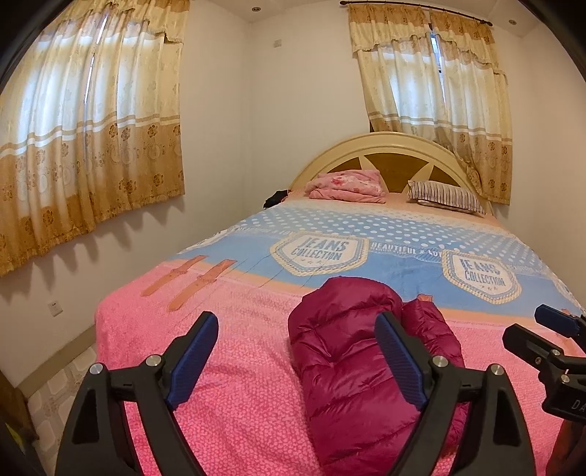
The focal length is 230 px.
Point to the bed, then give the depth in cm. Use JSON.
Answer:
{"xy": [164, 329], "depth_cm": 39.9}

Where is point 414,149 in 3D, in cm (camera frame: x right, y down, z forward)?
(100.1, -86.0, 157.3)

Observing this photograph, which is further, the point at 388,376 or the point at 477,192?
the point at 477,192

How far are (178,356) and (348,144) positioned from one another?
2050 mm

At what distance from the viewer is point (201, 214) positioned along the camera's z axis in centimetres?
178.9

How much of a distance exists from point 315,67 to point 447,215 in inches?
69.76

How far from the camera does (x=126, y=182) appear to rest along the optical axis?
1026 mm

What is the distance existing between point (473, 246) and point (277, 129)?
2013 millimetres

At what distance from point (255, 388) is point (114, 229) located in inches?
53.59

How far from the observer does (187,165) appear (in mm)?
1534

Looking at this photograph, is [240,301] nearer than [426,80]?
Yes

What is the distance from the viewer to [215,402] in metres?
0.268

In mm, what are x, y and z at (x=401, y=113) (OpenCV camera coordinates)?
(916, -1197, 1527)

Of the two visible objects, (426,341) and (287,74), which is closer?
(426,341)

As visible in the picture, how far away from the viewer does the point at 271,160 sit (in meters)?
2.185

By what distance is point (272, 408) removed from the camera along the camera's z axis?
263mm

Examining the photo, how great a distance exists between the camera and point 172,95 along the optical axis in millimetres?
1130

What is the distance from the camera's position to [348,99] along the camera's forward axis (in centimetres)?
166.4
